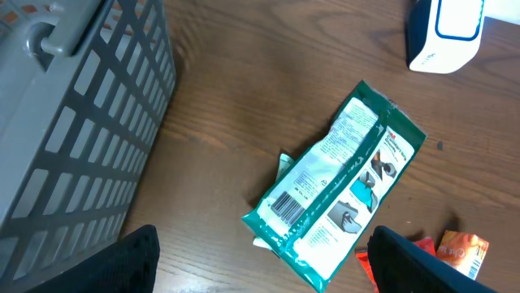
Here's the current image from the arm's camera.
**Left of the end effector or right of it, where's the orange packet at (x=463, y=247)?**
From what I can see, right.

**How far in front of the end effector tip, along its axis, is the orange packet at (x=463, y=247) (cm)?**
18.3cm forward.

